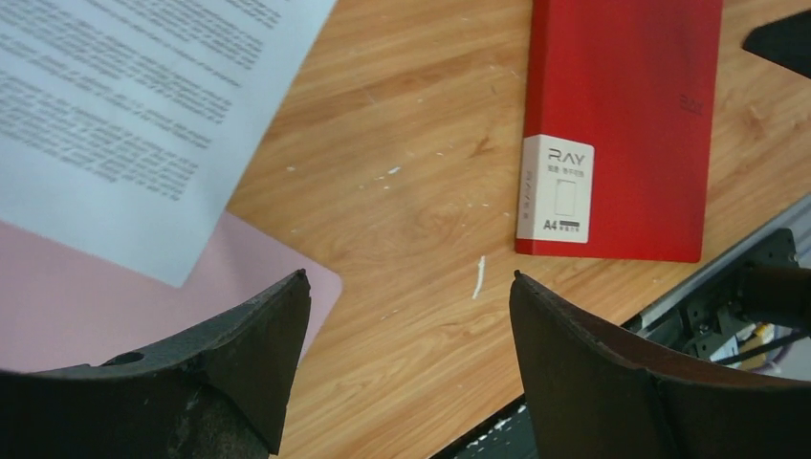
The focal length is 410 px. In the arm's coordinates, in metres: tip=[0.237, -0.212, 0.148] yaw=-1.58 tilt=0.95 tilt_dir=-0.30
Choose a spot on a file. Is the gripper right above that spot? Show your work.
File: pixel (124, 106)
Spot straight below the gripper: (330, 259)
Offset right in the picture ≈ -0.117 m
Offset up in the picture ≈ 0.086 m
Picture right, in the arm's axes = (cos(yaw), sin(yaw)) = (cos(-1.58), sin(-1.58)) = (-0.009, -1.000)
Picture up, in the arm's axes = (-sin(yaw), cos(yaw)) = (1.000, -0.009)
Move = offset right * picture right + offset up * picture up = -0.117 * (-0.009, -1.000) + 0.086 * (1.000, -0.009) = (0.087, 0.116) m
Target = tip + move = (0.237, -0.212) + (0.087, 0.116) = (0.324, -0.096) m
Distance to move = sqrt(0.087^2 + 0.116^2) = 0.145 m
Lined up (within 0.02 m)? 0.145 >= 0.02, so no
